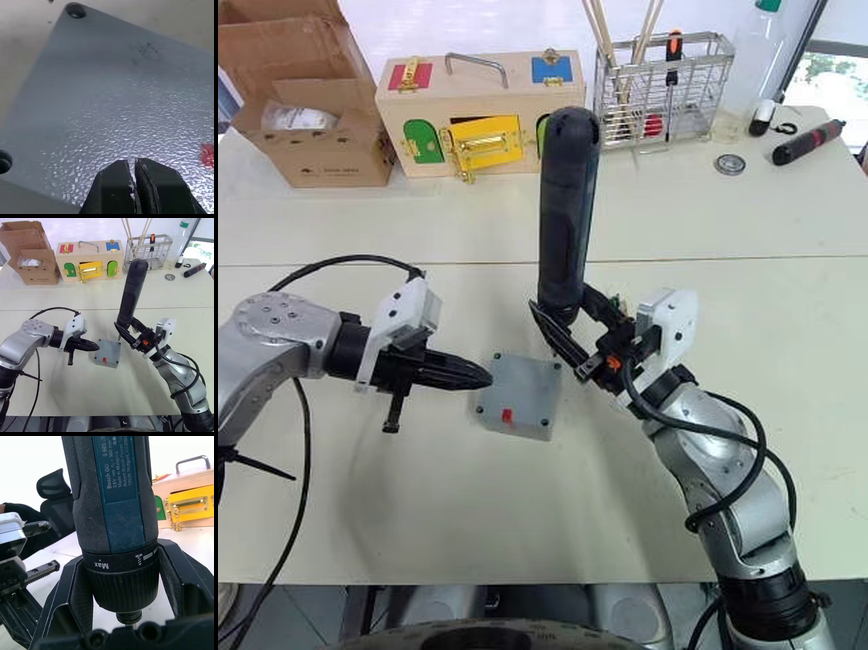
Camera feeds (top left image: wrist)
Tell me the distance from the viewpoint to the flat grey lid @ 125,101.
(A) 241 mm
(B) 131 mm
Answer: B
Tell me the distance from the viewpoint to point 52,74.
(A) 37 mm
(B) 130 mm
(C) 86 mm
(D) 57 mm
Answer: B
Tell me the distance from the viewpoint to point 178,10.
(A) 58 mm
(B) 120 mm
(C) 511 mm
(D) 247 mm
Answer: D
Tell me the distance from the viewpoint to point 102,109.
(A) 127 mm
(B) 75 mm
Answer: A
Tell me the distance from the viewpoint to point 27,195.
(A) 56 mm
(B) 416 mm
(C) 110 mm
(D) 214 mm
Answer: C
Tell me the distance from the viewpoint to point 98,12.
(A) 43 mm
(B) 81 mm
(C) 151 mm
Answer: C
